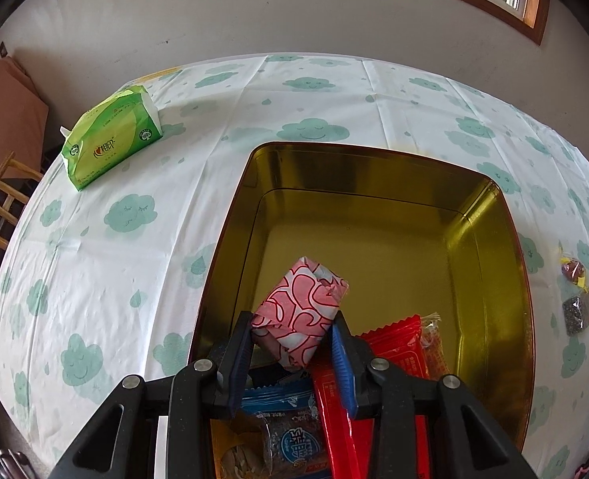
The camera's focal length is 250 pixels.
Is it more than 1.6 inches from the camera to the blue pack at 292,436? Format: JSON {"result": true}
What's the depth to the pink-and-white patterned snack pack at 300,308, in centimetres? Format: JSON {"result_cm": 10.3}
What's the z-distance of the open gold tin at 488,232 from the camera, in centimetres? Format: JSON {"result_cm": 14.0}
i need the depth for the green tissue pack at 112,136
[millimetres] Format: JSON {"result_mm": 206}
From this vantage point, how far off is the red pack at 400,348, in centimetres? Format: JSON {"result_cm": 9.8}
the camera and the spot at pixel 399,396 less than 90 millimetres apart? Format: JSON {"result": true}
